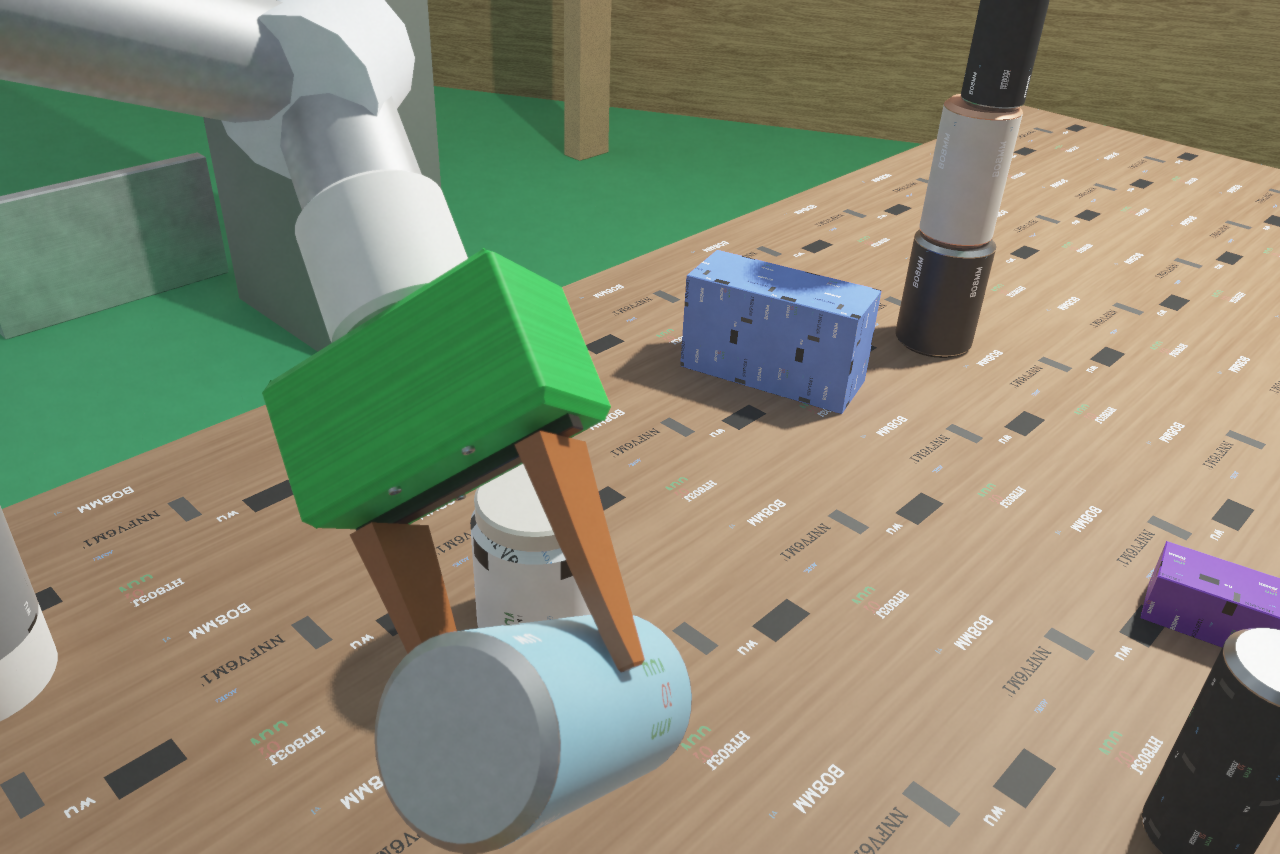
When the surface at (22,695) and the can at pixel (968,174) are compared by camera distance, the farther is the can at pixel (968,174).
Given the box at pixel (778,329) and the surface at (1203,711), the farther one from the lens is the box at pixel (778,329).
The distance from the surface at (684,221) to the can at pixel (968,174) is 211.2 centimetres.
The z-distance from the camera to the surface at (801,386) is 89.4 centimetres.
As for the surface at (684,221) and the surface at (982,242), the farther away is the surface at (684,221).
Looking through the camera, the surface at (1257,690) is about 46.5 centimetres away.
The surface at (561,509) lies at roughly 35.6 centimetres from the camera.
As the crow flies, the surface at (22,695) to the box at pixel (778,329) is 60.4 centimetres.
